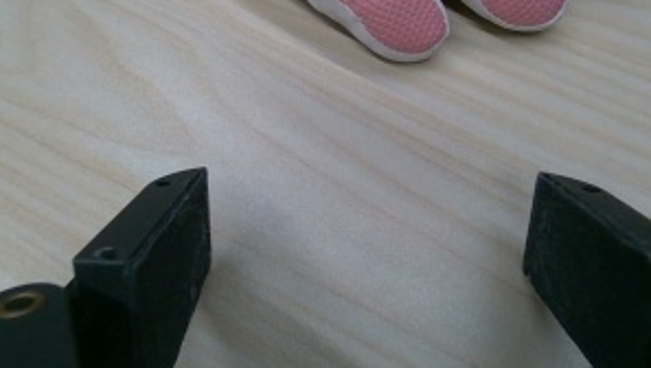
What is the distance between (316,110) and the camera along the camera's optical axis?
12.7 centimetres

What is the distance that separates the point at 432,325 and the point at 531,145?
0.054m

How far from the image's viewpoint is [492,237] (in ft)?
0.364

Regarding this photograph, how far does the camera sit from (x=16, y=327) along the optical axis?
0.182 feet

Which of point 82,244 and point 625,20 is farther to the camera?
point 625,20

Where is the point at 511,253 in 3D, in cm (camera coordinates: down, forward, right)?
(1.6, 10.9, 4.2)

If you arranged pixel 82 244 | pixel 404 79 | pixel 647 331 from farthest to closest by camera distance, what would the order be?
1. pixel 404 79
2. pixel 82 244
3. pixel 647 331

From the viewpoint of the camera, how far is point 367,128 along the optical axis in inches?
4.91

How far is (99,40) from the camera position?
13.9 cm

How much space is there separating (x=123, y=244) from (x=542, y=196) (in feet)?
0.228

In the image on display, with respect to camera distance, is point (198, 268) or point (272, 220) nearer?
point (198, 268)

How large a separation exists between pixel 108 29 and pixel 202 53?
31 millimetres

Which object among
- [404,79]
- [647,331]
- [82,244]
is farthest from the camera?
[404,79]

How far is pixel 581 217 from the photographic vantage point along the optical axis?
7.5 cm

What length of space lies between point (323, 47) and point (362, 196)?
0.049 meters

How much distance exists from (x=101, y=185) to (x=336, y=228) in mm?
59

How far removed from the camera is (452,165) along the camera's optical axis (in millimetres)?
120

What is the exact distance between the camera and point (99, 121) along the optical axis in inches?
4.96

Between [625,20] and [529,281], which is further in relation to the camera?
[625,20]

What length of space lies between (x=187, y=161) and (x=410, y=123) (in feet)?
0.192

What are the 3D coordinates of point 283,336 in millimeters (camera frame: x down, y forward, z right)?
(32, 101, -9)

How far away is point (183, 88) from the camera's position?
0.131m

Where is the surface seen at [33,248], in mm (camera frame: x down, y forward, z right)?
(15, 109, -67)
